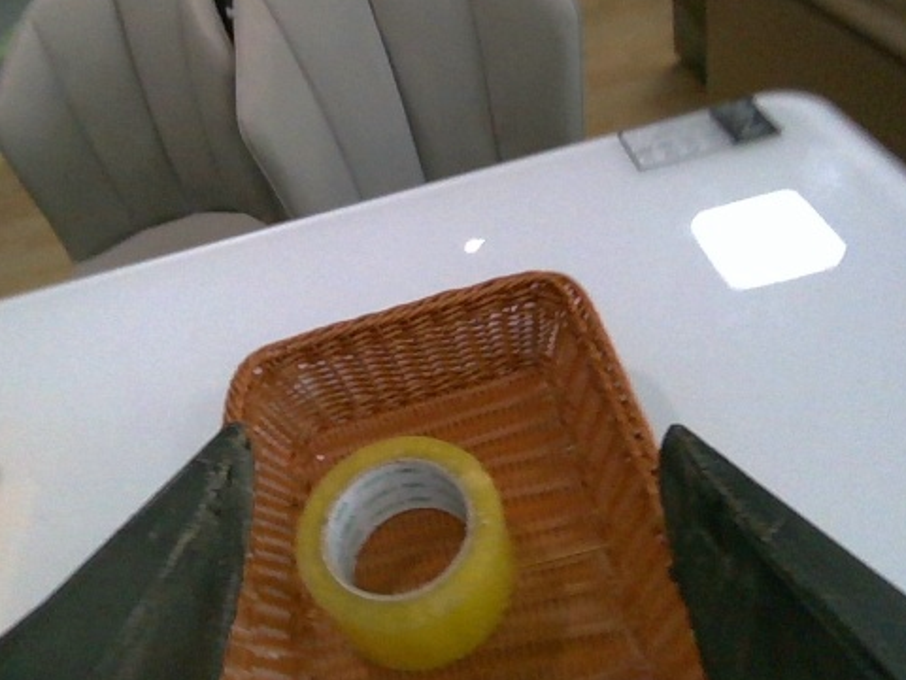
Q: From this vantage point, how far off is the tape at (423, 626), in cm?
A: 35.7 centimeters
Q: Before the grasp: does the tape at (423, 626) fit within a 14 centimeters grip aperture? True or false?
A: True
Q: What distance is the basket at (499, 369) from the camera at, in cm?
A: 51.6 centimeters
